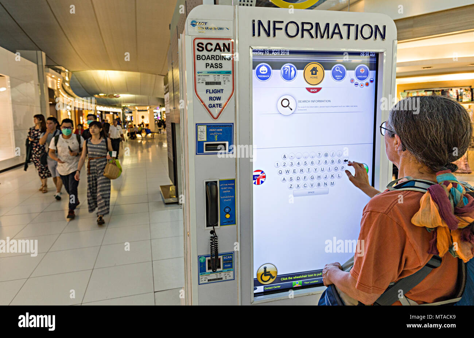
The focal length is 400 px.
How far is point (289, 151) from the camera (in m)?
1.654
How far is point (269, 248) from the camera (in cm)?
168.7
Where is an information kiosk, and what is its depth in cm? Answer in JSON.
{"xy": [279, 145], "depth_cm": 163.6}
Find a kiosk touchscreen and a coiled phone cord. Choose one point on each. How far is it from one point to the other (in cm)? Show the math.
Kiosk touchscreen: pixel (308, 160), depth ~ 168.4 cm
Coiled phone cord: pixel (213, 250), depth ~ 158.3 cm
Difference in the image plane ~ 52.7 cm
Depth difference = 168.4 - 158.3 = 10.1 cm
Total distance = sqrt(difference in the image plane**2 + depth difference**2) = sqrt(52.7**2 + 10.1**2) = 53.7 cm
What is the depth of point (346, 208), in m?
1.760
